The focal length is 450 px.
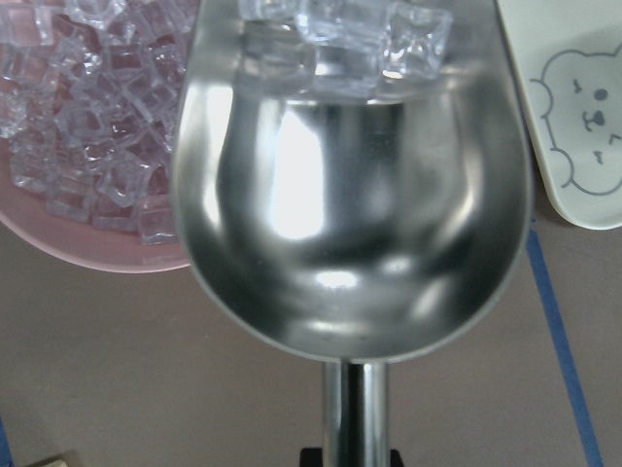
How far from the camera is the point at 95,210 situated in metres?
0.262

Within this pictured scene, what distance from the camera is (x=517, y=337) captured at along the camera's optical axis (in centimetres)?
31.0

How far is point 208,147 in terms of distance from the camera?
0.150 m

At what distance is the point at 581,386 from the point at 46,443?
1.239 feet

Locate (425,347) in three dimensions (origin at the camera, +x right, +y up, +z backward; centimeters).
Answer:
(2.8, -2.9, -11.3)

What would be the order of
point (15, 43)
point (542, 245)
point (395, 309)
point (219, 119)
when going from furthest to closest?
point (542, 245) → point (15, 43) → point (219, 119) → point (395, 309)

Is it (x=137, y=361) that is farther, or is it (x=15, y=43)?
(x=137, y=361)

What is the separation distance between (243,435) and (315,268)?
0.240m

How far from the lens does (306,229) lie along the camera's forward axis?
127mm

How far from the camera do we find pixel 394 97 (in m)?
0.149

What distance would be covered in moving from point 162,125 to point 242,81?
11.2cm

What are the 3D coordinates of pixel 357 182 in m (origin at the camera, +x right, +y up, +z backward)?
(0.014, 0.015, -0.136)

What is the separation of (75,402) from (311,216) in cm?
28.2

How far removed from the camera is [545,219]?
0.310 metres

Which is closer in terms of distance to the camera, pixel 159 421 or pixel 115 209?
pixel 115 209

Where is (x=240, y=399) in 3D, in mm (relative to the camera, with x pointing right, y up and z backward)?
(-50, -117, -316)

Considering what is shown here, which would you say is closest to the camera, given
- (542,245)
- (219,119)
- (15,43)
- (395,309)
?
(395,309)

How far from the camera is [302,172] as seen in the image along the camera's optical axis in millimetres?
142

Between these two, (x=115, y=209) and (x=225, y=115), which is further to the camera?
(x=115, y=209)

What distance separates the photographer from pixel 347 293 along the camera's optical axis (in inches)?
4.62

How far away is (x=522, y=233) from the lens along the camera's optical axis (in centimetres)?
13.2

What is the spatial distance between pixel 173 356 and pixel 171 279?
0.178 feet

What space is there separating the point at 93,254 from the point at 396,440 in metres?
0.231
